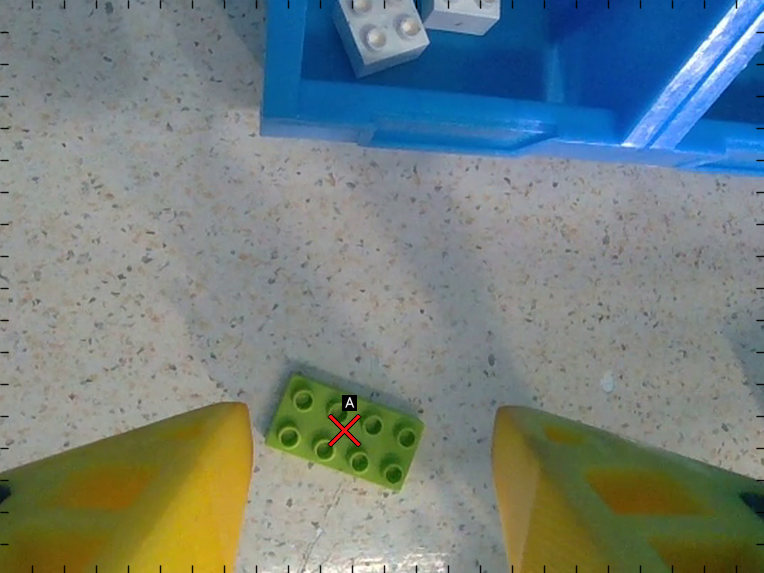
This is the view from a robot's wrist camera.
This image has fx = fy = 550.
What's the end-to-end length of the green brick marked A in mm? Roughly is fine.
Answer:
64 mm.
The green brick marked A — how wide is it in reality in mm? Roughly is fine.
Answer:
31 mm.
